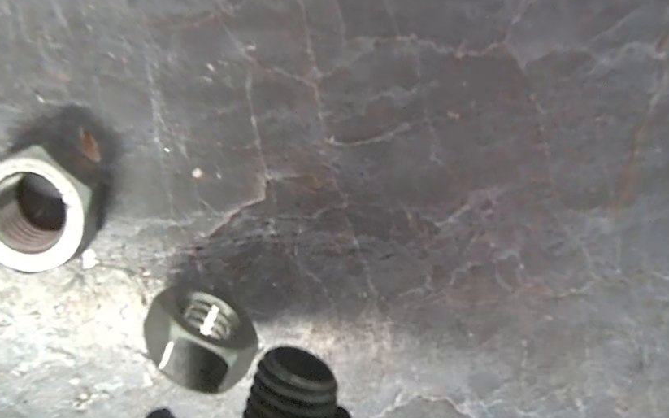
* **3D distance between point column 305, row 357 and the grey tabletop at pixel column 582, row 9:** 3 inches.
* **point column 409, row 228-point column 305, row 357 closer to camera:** Point column 305, row 357.
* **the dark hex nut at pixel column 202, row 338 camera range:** 4 inches.
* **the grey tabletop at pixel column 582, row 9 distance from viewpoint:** 5 inches.
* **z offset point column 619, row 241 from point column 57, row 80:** 1 inch.
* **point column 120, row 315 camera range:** 5 inches.
